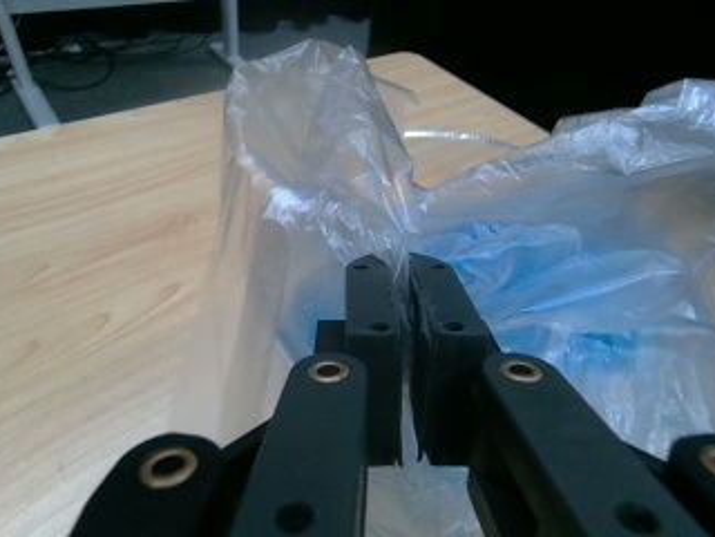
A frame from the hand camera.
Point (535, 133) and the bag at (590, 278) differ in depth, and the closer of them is the bag at (590, 278).
